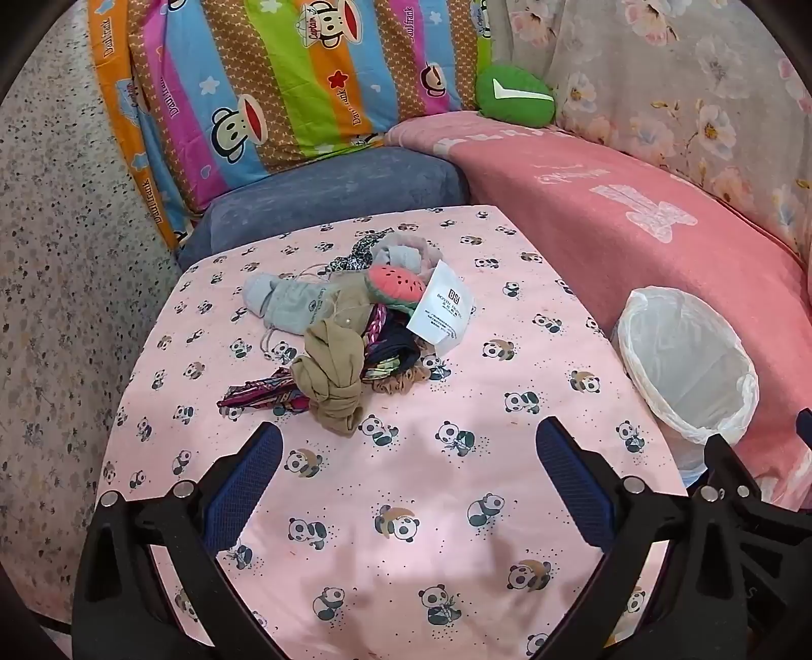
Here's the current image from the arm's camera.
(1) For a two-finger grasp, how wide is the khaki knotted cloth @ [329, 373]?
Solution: Roughly 0.056 m
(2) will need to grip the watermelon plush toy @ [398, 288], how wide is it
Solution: Roughly 0.059 m
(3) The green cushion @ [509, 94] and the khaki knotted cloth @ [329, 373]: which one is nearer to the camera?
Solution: The khaki knotted cloth
